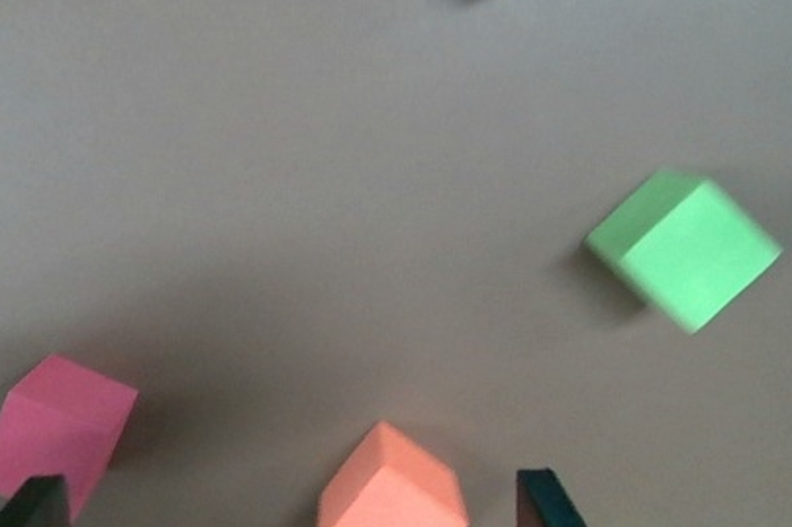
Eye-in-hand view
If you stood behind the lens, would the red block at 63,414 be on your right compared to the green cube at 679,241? No.
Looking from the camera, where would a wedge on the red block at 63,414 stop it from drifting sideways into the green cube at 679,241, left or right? Right.
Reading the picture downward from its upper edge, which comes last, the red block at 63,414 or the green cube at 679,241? The red block.
